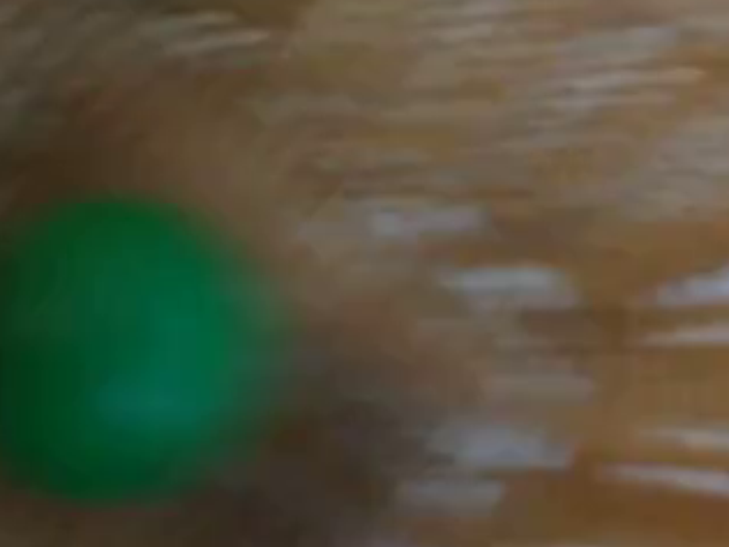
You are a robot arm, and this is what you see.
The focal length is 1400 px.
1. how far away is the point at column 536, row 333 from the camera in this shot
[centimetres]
33 centimetres.
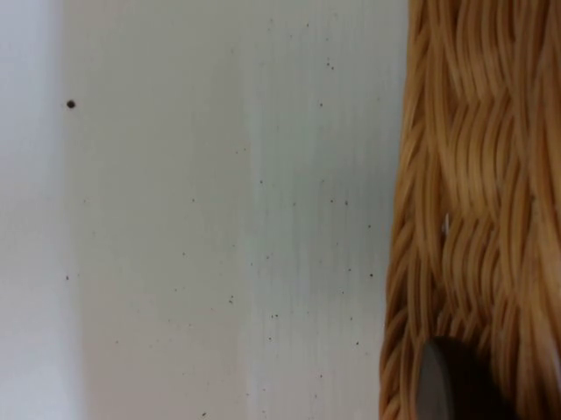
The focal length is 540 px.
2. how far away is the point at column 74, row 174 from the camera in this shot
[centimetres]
16 centimetres.
